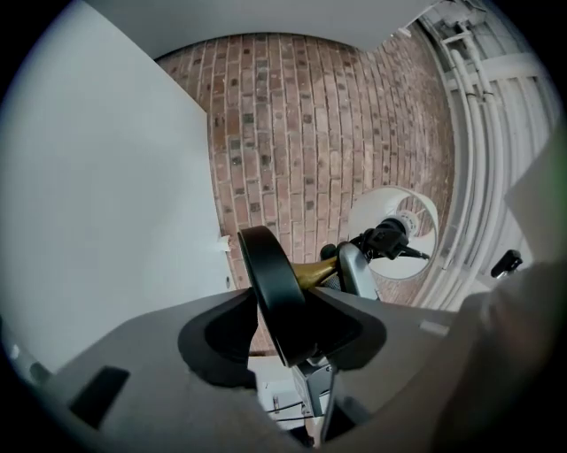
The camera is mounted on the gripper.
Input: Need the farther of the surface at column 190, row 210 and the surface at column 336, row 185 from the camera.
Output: The surface at column 336, row 185.
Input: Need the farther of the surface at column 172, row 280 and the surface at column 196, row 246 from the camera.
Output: The surface at column 196, row 246.
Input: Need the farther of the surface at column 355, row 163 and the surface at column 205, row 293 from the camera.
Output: The surface at column 355, row 163.
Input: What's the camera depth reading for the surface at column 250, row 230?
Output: About 0.111 m.
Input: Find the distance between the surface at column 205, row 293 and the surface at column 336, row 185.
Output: About 0.654 m.
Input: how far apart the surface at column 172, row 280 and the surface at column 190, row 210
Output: About 0.204 m.
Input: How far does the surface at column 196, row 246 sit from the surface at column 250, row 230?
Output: About 0.350 m.
